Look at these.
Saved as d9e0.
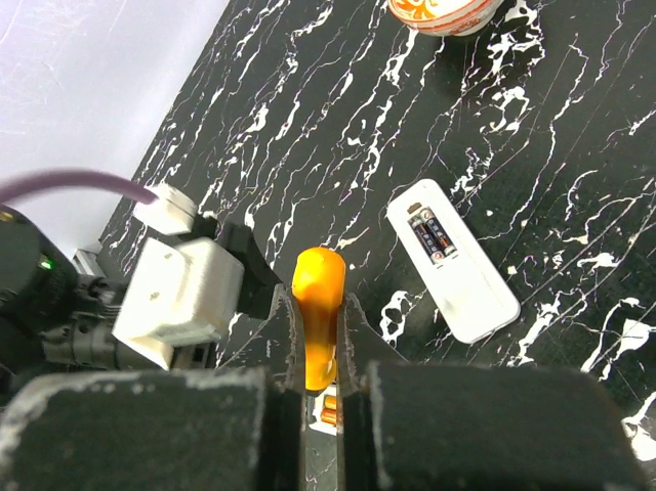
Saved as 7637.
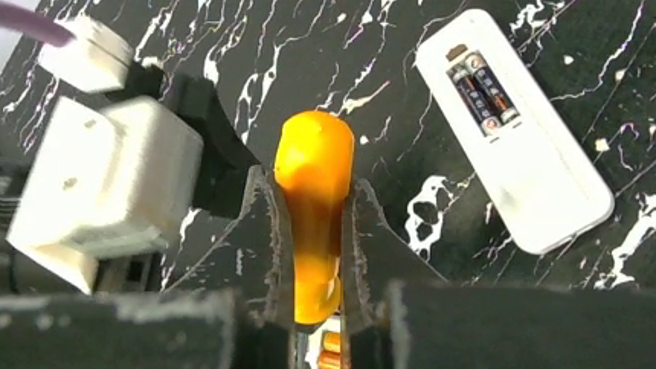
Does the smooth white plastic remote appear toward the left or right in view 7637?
right
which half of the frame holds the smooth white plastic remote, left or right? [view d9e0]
right
